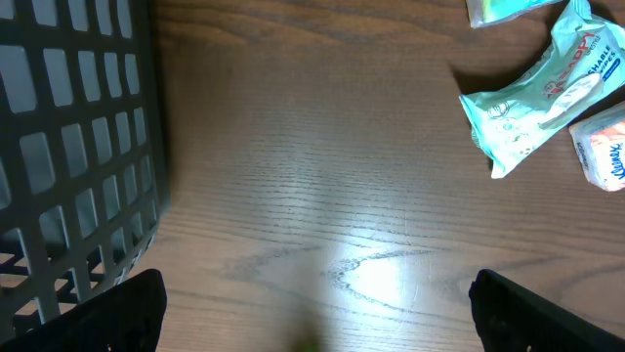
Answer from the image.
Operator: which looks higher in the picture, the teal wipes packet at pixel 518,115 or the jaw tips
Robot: the teal wipes packet at pixel 518,115
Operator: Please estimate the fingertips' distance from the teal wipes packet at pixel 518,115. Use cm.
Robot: 20.0
